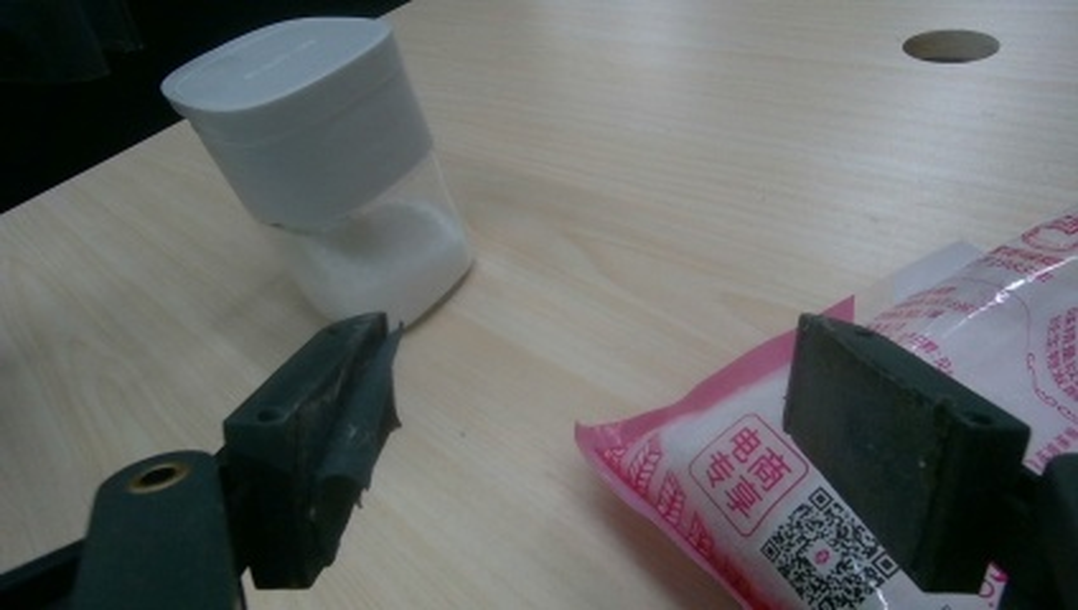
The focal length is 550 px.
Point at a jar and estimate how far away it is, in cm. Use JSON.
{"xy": [331, 163], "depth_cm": 19.5}
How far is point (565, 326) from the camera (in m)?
0.241
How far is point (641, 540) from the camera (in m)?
0.173
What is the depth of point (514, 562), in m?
0.176
